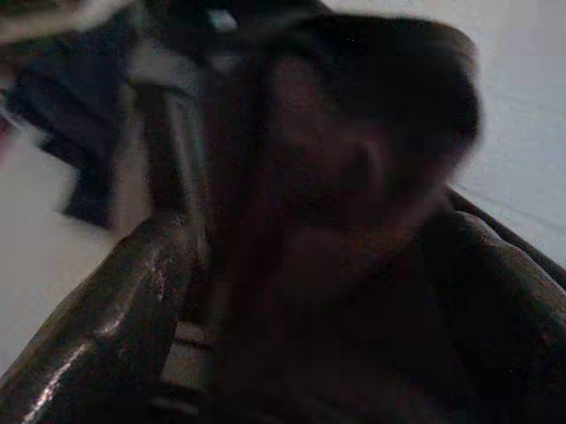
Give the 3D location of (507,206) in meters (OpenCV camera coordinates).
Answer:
(0.114, -0.002, 0.184)

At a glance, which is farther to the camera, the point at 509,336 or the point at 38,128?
the point at 38,128

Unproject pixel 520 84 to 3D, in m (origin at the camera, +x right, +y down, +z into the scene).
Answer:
(0.166, -0.089, 0.253)

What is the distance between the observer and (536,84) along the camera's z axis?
251 millimetres

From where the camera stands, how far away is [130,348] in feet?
0.20

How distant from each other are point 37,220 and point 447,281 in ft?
0.75

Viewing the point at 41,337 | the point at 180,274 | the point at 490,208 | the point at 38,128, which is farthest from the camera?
the point at 38,128

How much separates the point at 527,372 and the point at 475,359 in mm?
13

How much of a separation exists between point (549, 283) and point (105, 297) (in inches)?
3.09

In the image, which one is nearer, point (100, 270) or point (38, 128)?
point (100, 270)

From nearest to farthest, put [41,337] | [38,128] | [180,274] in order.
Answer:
[41,337], [180,274], [38,128]

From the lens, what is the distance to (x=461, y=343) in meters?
0.08

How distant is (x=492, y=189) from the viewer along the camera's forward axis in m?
0.19

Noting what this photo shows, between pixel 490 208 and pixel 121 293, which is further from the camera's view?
pixel 490 208

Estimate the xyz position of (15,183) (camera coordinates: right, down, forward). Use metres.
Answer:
(-0.180, -0.018, 0.239)

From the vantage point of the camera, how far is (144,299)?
0.07 m

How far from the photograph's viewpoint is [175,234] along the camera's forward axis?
0.08m

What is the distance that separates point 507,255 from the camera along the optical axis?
0.07 meters

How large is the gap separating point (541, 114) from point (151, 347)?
0.26m

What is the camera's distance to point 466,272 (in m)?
0.08

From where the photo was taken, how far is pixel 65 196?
0.744 ft
